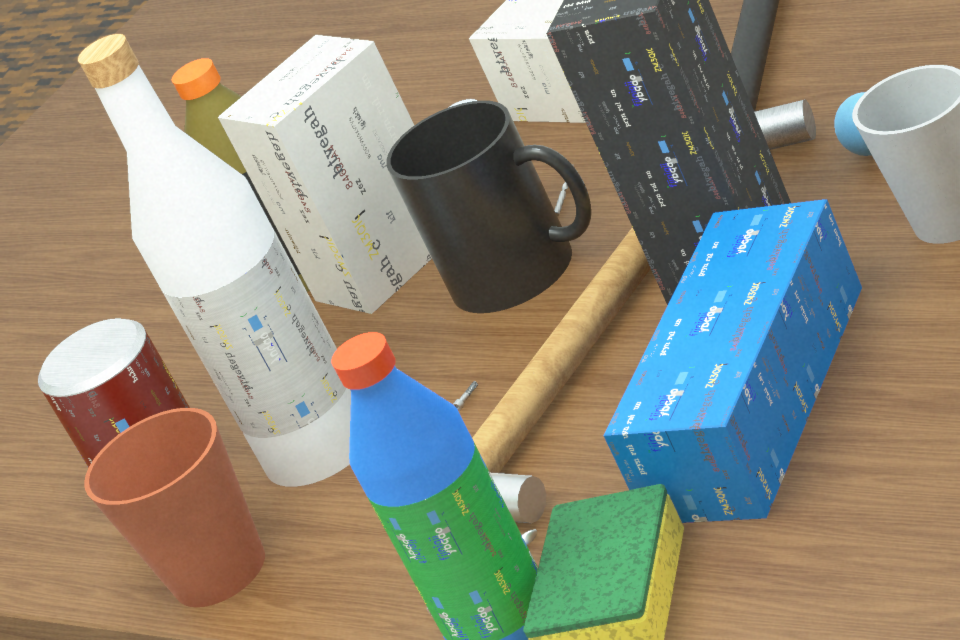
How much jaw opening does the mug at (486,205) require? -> 11 cm
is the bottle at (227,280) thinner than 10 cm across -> yes
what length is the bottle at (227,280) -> 31 cm
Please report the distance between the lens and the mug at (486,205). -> 166 cm
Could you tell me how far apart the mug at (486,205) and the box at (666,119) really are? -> 17 cm
